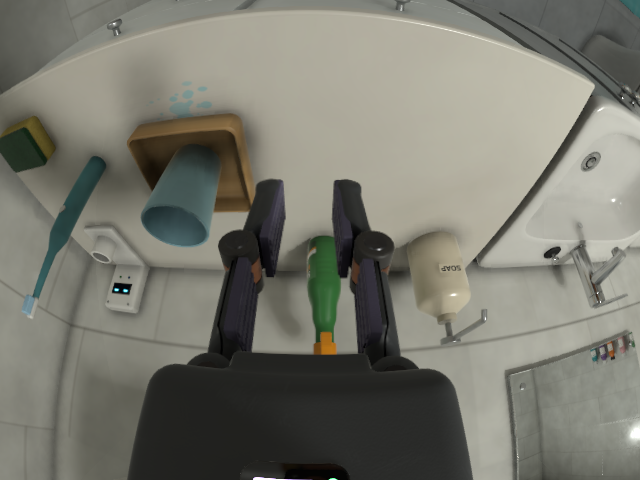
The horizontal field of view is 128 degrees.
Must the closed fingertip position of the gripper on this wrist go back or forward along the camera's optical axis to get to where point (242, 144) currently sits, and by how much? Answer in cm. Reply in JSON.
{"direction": "forward", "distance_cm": 13.5}

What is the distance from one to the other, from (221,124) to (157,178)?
13.7 cm

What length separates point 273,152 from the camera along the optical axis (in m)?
0.307

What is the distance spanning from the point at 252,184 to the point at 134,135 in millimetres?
149

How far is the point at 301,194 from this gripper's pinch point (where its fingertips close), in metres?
0.237

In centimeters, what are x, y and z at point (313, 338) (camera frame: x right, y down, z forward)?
(-1.1, 17.3, 48.2)

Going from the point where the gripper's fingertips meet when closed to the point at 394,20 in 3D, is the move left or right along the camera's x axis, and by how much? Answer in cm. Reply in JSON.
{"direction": "right", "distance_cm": 6.7}

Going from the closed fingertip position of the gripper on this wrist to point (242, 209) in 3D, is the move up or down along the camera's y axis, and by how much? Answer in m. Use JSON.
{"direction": "up", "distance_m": 0.027}

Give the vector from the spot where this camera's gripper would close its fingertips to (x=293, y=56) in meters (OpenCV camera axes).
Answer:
(-0.017, -0.148, 0.077)

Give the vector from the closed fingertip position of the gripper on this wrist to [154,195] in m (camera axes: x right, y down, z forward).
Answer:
(-0.150, -0.031, 0.100)

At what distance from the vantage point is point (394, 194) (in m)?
0.367

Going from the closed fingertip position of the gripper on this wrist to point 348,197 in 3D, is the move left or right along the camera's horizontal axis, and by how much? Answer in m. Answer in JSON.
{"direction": "right", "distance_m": 0.018}

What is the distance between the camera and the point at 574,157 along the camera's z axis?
0.282 metres

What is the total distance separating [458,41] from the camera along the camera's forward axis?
190 millimetres

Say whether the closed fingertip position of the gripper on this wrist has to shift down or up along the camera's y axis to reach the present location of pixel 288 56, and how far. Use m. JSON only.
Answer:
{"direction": "up", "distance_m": 0.149}

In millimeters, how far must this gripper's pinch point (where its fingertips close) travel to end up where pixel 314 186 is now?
226

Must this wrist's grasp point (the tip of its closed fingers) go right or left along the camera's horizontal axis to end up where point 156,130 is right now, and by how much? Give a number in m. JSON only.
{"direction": "left", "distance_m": 0.160}

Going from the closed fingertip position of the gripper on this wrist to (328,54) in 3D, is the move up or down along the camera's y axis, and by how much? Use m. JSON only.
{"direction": "up", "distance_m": 0.149}

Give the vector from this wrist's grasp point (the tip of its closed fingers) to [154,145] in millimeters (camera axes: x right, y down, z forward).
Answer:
(-186, -98, 145)

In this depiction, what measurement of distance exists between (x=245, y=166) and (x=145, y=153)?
0.420 feet
